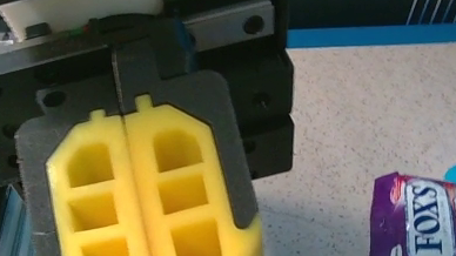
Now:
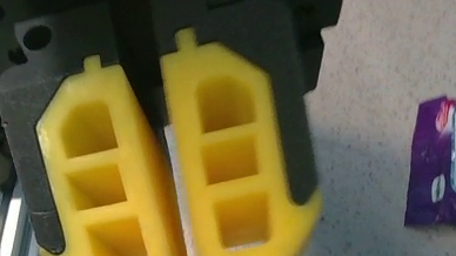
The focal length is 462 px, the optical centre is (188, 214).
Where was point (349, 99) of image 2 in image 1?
[311, 176]
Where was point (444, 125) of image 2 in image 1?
[398, 198]
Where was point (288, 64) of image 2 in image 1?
moved
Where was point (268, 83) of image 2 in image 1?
moved
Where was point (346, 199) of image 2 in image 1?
out of view
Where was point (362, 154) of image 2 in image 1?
[325, 226]
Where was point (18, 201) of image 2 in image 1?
out of view
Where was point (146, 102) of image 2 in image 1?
moved
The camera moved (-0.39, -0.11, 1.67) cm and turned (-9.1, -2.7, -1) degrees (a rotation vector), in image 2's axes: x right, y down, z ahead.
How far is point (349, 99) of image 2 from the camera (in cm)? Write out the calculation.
Match in image 1: (311, 176)
Lens distortion: small
Corrected for the turn = (311, 176) rotated by (9.1, 2.7, 1) degrees = (340, 102)
Shift in x = 340 - 349 = -9 px, too small to triangulate
Depth by eye: about 42.4 cm
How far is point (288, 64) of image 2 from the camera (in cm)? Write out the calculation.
Match in image 1: it moved, so can't triangulate
Depth by eye: about 8.7 cm
